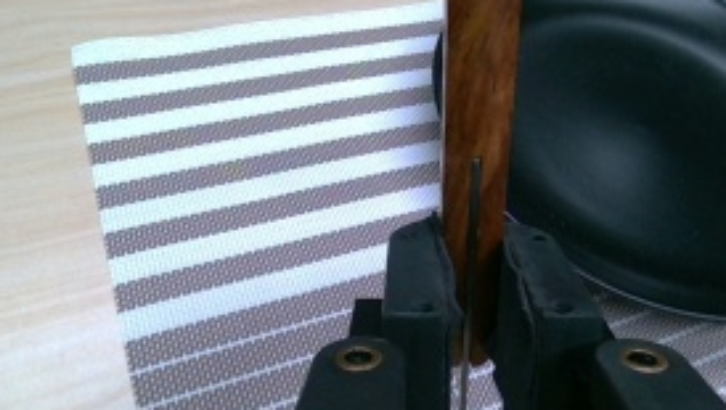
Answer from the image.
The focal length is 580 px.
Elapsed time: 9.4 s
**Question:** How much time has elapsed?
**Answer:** 9.4 seconds

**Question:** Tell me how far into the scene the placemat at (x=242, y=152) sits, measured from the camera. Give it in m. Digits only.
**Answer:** 0.251

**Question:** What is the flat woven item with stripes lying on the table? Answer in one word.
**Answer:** Placemat

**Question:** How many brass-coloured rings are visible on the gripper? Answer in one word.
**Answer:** Two

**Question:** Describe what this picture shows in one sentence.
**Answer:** A black gripper holds an upright piece of brown wood in front of a striped placemat and a round black dish on a light wooden table.

